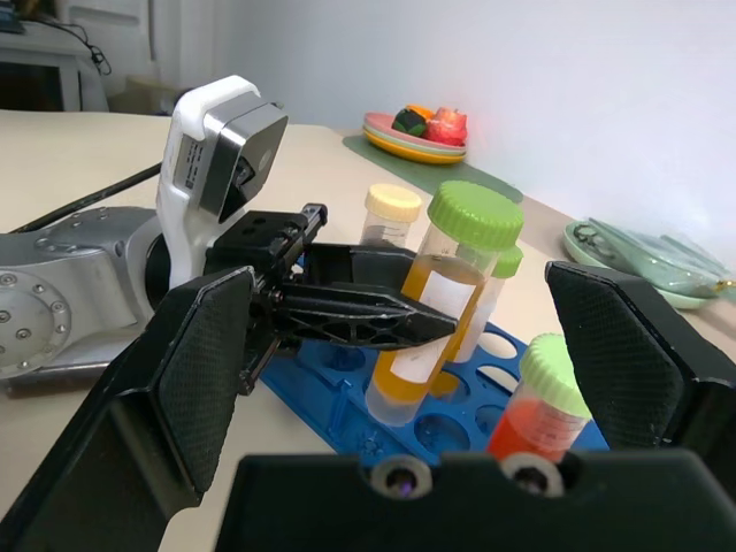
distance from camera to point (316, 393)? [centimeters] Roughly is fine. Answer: Roughly 24 cm.
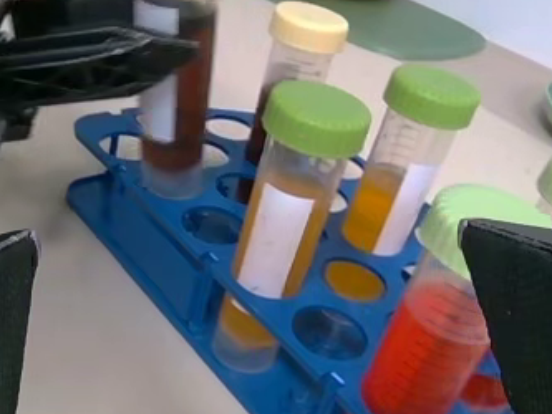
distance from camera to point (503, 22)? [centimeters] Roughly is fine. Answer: Roughly 77 cm.
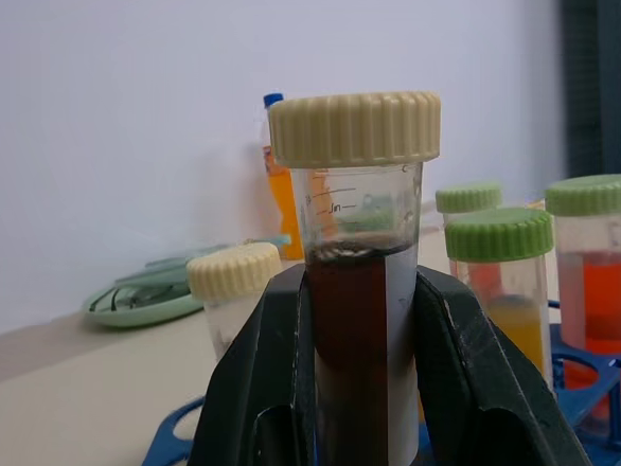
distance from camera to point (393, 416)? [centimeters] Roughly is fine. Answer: Roughly 9 cm.
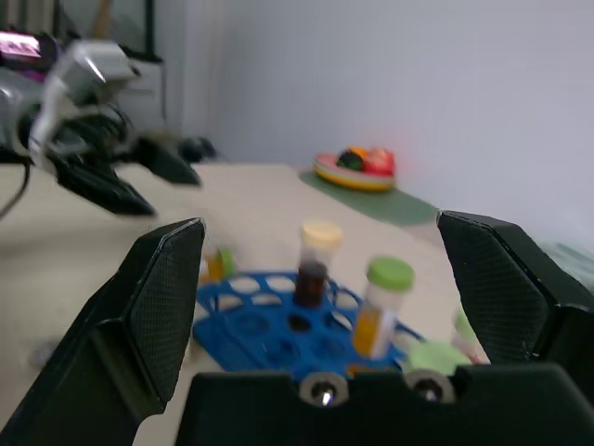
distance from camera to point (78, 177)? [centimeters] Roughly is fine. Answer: Roughly 27 cm.
